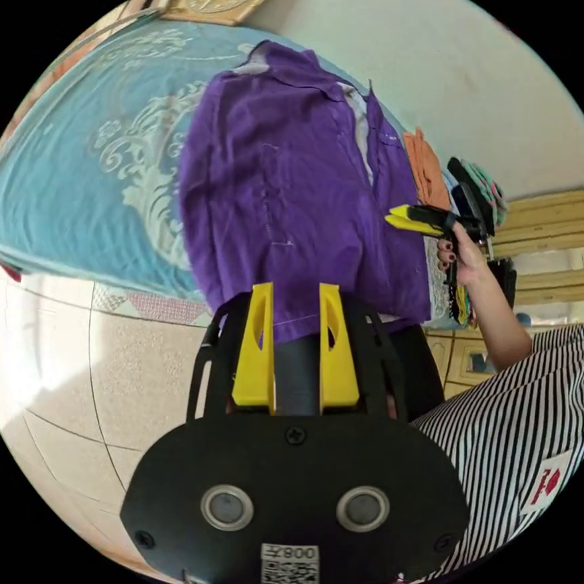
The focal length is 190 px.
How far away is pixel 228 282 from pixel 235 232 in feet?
0.204

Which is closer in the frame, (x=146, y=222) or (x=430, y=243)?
(x=146, y=222)

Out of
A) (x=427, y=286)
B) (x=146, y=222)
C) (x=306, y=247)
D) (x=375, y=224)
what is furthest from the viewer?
(x=427, y=286)

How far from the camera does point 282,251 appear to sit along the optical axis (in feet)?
0.826

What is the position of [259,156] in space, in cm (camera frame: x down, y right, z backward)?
(-20.4, -5.0, -24.1)

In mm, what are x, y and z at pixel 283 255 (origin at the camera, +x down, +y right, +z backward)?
(-50, -11, -253)

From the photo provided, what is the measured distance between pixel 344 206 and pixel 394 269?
0.645 ft

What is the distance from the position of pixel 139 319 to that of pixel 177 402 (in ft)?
1.262

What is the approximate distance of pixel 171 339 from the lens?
0.655 m

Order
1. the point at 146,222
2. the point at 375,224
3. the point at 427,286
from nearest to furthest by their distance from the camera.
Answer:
the point at 146,222 → the point at 375,224 → the point at 427,286

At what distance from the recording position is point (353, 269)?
1.023 feet

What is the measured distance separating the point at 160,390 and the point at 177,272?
726 mm

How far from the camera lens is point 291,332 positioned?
0.792 ft

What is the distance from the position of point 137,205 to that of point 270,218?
0.174 metres

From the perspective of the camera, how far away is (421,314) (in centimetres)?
43.8

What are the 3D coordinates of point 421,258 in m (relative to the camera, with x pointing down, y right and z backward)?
(-0.102, 0.389, -0.487)

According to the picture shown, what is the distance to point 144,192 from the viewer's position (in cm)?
16.7

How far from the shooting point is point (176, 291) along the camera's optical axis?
0.738 feet

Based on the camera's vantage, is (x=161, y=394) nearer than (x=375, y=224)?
No

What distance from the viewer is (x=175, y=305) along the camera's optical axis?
0.667 metres

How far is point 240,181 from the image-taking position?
22.2 cm

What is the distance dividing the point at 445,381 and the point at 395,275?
59.44 inches

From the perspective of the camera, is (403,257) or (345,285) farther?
(403,257)
